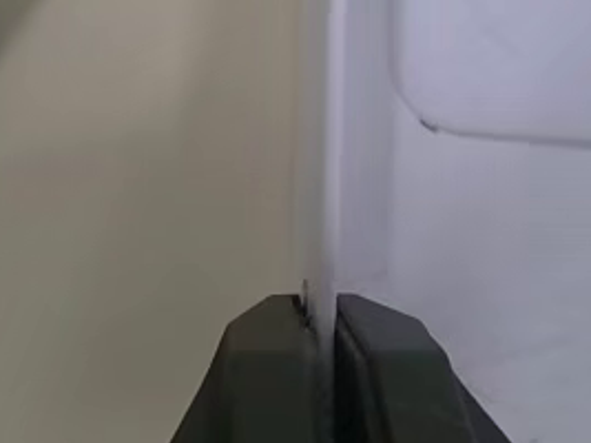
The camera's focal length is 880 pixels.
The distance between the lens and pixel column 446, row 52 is 123mm.
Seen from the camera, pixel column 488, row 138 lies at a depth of 121mm.
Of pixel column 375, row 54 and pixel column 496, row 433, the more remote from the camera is pixel column 375, row 54.
